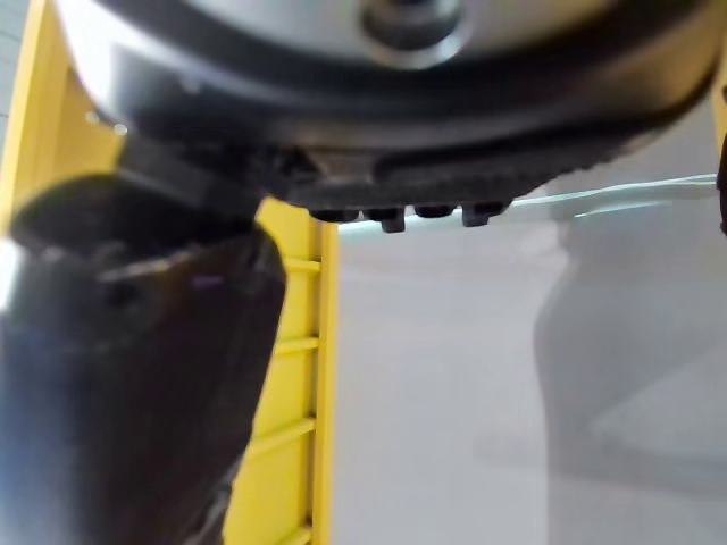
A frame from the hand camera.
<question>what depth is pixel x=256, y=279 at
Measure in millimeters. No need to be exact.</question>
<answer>Pixel x=256, y=279 lies at roughly 61 mm from the camera.</answer>
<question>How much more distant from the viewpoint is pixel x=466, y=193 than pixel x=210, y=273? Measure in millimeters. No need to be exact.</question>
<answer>The additional distance from the camera to pixel x=466, y=193, beyond pixel x=210, y=273, is 24 mm.</answer>
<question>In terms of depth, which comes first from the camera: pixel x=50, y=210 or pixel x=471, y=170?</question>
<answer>Of pixel x=50, y=210 and pixel x=471, y=170, the shallower in depth is pixel x=50, y=210.</answer>
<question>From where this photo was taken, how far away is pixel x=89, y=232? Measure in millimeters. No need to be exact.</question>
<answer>The camera sees pixel x=89, y=232 at a depth of 44 mm.</answer>
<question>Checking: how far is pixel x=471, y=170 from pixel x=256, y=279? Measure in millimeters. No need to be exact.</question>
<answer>The 3D distance between pixel x=471, y=170 and pixel x=256, y=279 comes to 44 mm.</answer>
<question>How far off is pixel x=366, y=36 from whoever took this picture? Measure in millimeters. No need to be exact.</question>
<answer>Looking through the camera, pixel x=366, y=36 is about 46 mm away.</answer>
